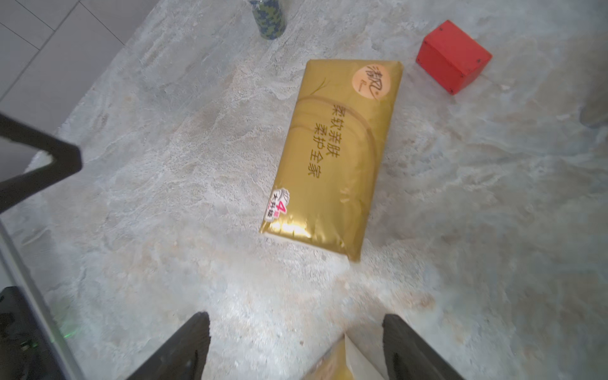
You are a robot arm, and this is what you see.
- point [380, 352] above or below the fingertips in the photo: Below.
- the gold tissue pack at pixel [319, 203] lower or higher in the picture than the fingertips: Higher.
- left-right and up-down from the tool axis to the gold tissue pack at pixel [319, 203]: 1.8 cm right, 1.4 cm up.
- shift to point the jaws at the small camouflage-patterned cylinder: 3.6 cm left, 16.4 cm up.
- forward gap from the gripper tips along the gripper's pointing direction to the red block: 18.7 cm.
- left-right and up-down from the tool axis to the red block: 15.5 cm right, 11.2 cm up.
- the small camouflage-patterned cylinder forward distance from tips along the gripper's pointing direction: 28.9 cm.
